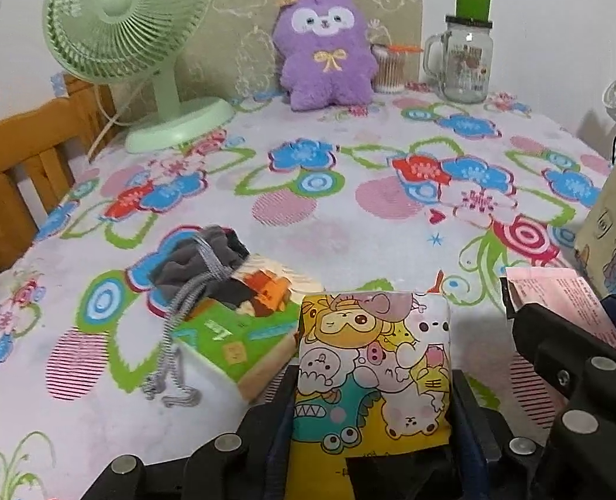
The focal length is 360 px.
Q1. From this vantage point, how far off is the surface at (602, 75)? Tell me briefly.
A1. 571mm or so.

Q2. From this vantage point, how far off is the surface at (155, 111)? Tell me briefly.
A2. 534mm or so.

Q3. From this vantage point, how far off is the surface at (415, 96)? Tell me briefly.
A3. 525mm or so.

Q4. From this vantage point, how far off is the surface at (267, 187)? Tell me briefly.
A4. 328mm or so.

